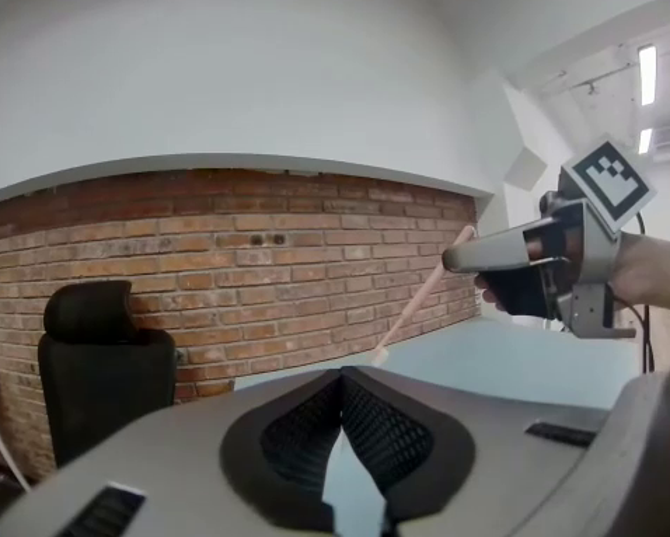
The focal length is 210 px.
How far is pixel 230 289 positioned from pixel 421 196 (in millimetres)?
852

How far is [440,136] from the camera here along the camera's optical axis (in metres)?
0.774

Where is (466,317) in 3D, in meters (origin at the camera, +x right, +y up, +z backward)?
(0.694, -0.260, -1.010)

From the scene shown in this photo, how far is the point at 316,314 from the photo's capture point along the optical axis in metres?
0.707

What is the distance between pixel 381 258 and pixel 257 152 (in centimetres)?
56.4

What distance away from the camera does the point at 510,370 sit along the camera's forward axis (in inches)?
19.77

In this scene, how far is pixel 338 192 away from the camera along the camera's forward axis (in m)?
0.737

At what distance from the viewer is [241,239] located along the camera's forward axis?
61.6 cm

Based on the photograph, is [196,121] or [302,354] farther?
[302,354]

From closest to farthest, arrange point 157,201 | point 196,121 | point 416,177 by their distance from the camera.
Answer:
point 196,121 < point 157,201 < point 416,177

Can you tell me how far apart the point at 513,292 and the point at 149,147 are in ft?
2.516

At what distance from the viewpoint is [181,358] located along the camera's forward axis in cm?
53.8

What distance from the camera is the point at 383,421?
7.2 cm

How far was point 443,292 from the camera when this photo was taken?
3.063ft

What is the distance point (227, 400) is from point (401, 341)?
2.836 ft

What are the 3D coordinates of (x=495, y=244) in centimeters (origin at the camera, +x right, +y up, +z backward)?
(13.4, 2.0, -15.3)

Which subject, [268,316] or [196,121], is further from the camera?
[268,316]
